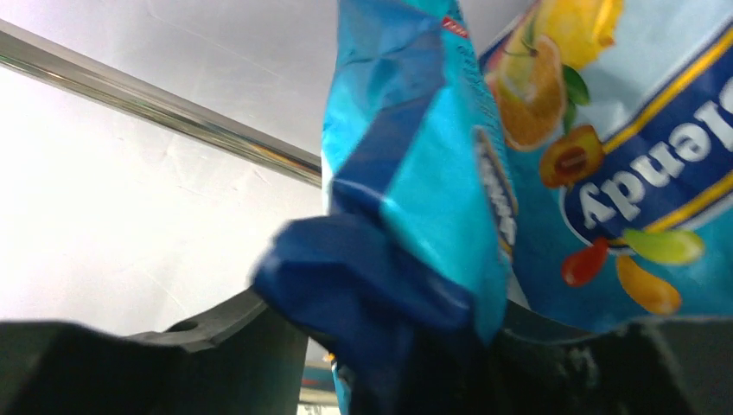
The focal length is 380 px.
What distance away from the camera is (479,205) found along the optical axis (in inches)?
3.15

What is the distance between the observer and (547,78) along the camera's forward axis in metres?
0.152

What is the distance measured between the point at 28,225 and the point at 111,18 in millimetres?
181

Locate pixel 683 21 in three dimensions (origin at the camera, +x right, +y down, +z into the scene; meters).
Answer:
(0.089, -0.054, 0.105)

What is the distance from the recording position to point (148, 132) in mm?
303

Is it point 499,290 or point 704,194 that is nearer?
point 499,290

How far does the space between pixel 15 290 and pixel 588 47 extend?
0.448 metres

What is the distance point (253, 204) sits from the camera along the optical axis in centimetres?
36.1

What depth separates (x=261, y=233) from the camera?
378mm

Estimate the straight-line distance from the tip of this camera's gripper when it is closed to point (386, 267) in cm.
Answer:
7.7

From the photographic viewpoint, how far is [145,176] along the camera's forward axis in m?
0.318

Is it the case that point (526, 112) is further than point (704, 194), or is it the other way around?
point (526, 112)

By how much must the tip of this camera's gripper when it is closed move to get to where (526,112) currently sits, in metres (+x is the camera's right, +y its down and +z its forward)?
(0.070, -0.062, 0.015)

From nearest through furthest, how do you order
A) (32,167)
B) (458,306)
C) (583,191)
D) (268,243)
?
1. (458,306)
2. (583,191)
3. (32,167)
4. (268,243)

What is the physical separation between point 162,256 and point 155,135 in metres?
0.118

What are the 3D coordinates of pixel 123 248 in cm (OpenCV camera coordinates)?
(-22.6, 3.4, 33.8)

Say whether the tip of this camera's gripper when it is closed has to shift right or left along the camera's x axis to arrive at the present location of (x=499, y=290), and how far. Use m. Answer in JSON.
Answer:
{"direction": "right", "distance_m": 0.030}

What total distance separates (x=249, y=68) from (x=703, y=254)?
311 millimetres

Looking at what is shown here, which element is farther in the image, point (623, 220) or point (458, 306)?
point (623, 220)

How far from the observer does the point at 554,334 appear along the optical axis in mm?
65

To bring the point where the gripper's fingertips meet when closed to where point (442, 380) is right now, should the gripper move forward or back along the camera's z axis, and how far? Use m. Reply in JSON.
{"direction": "back", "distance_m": 0.068}

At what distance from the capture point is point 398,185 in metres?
0.075

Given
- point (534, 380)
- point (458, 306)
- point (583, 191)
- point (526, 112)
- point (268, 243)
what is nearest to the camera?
point (534, 380)

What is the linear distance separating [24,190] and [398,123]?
34.6cm

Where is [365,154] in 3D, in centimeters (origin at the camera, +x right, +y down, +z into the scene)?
(-0.1, -1.2, 8.1)

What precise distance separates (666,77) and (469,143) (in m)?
0.079

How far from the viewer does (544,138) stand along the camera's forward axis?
6.11 inches
